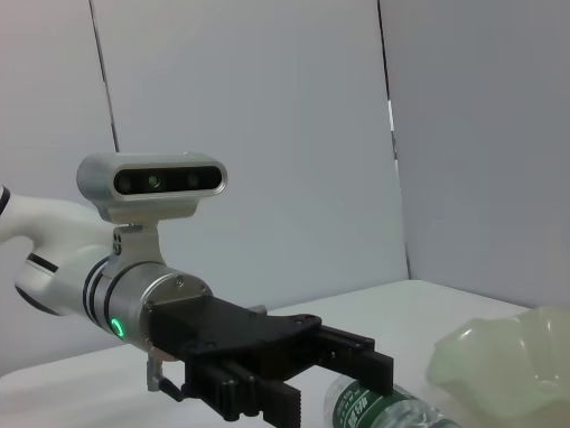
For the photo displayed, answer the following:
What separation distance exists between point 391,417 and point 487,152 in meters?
0.492

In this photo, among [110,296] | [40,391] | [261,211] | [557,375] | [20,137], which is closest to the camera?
[110,296]

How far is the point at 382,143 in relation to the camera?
40.28 inches

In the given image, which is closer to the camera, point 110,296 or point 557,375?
point 110,296

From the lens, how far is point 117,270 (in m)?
0.454

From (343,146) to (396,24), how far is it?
7.32 inches

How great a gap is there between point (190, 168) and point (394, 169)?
64.3 centimetres

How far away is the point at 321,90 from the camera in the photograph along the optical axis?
3.221 feet

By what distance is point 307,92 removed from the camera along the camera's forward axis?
975 mm

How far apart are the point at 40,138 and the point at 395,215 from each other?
0.521 m

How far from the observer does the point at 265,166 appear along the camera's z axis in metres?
0.965

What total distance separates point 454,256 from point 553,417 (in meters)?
0.504

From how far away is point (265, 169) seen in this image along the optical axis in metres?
0.966

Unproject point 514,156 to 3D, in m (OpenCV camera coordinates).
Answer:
(0.267, -0.067, 0.797)

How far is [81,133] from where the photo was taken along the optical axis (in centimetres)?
87.7

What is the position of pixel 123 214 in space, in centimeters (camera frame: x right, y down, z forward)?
(-10.3, 0.0, 43.5)

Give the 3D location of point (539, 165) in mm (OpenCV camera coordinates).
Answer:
(284, -54, 764)

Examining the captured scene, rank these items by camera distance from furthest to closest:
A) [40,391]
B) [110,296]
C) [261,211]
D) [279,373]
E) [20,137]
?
1. [261,211]
2. [20,137]
3. [40,391]
4. [110,296]
5. [279,373]

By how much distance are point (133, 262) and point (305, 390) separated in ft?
0.887

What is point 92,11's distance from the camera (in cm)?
86.6

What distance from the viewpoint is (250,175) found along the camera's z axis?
959mm

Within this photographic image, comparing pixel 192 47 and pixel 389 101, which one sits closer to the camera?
pixel 192 47

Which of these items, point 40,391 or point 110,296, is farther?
point 40,391
